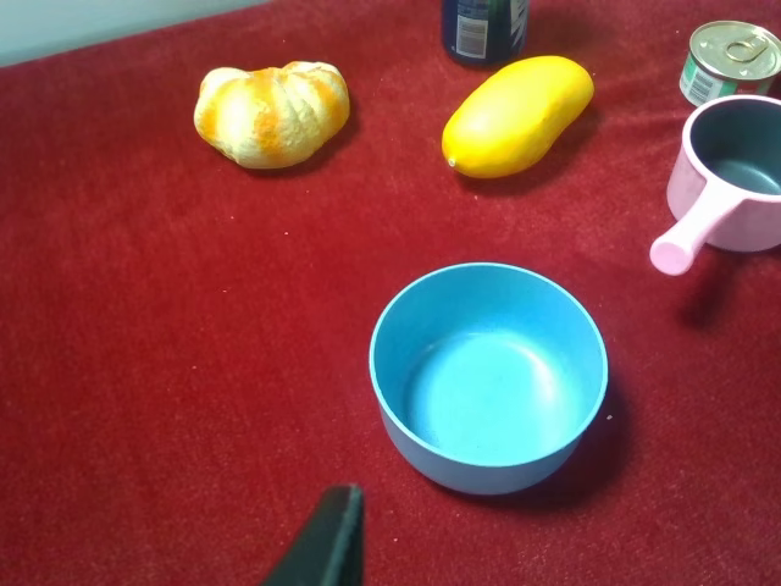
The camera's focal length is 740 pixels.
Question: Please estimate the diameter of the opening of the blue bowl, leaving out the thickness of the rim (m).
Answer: around 0.107 metres

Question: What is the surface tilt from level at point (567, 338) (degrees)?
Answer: around 82°

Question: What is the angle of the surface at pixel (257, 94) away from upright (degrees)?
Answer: around 80°

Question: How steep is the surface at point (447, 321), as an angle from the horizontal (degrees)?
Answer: around 76°

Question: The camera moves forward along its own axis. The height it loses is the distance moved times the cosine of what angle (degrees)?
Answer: around 36°

